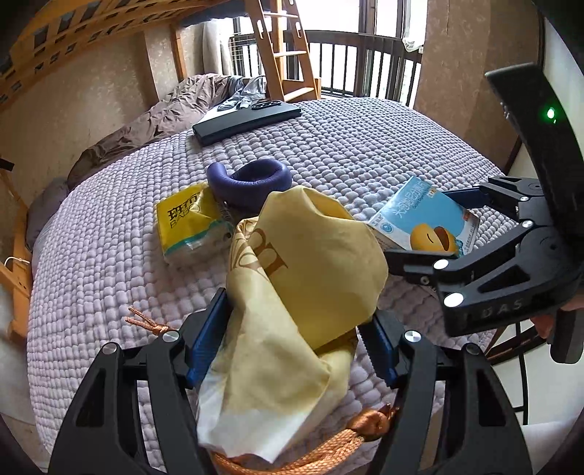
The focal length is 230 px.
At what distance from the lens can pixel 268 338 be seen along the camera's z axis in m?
0.07

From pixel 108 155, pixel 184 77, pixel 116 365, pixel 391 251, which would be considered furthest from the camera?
pixel 184 77

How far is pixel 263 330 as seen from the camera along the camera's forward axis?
6.9 cm

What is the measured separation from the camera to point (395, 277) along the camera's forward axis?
143 millimetres

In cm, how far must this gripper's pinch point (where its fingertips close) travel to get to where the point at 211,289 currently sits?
5.4

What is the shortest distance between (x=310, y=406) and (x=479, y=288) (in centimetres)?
8.0

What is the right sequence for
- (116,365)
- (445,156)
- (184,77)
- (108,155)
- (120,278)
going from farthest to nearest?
(184,77), (108,155), (445,156), (120,278), (116,365)

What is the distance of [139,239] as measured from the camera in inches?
6.81

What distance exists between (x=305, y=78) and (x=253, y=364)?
160.9cm

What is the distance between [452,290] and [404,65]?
5.650 ft

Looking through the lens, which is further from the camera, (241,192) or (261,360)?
(241,192)

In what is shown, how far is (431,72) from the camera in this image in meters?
0.74

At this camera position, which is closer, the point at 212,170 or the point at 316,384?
the point at 316,384

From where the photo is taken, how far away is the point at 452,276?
8.4 centimetres

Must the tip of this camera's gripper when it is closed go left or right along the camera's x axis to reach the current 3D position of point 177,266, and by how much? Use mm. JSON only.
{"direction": "left", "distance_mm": 80}

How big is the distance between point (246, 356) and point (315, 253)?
4.3 cm

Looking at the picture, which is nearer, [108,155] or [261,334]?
[261,334]

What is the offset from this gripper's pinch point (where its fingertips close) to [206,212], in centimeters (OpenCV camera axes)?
(-6.2, -5.5, 3.0)

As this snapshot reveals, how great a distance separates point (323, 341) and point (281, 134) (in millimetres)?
264

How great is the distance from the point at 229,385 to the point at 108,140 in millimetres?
1879

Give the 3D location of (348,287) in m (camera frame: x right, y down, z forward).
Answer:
(0.021, 0.017, 0.077)

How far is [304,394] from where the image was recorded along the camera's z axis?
0.205 feet

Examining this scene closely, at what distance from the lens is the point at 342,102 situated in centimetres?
36.7

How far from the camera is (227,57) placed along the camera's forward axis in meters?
1.77

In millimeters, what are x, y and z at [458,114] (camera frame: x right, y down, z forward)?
(809, -594, 719)

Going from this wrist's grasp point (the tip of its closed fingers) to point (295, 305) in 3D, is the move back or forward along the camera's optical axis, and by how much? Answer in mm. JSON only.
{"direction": "back", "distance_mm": 52}

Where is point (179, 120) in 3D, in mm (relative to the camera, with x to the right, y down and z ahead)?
(-792, -845, 1313)
